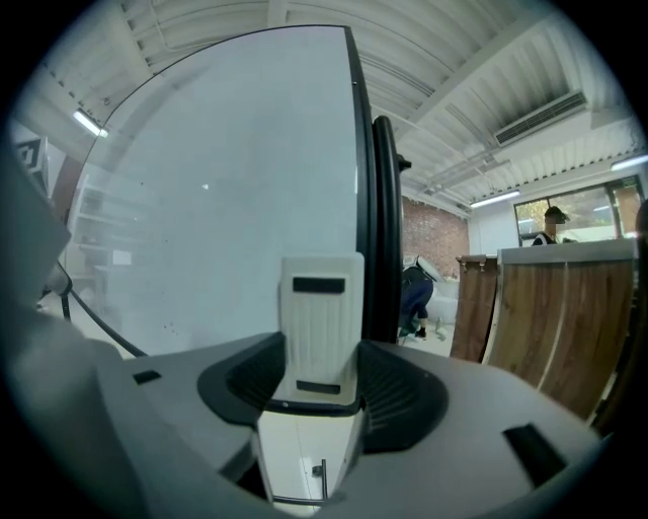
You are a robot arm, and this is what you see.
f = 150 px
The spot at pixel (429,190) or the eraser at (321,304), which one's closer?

the eraser at (321,304)

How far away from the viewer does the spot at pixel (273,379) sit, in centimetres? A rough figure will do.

approximately 8 centimetres

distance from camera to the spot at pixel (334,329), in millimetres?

approximately 82 millimetres

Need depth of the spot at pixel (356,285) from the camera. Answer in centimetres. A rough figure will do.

approximately 8 centimetres

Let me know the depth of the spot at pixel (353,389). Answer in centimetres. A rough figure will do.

approximately 8 centimetres

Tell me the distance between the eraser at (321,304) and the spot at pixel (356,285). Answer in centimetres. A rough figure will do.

approximately 2 centimetres

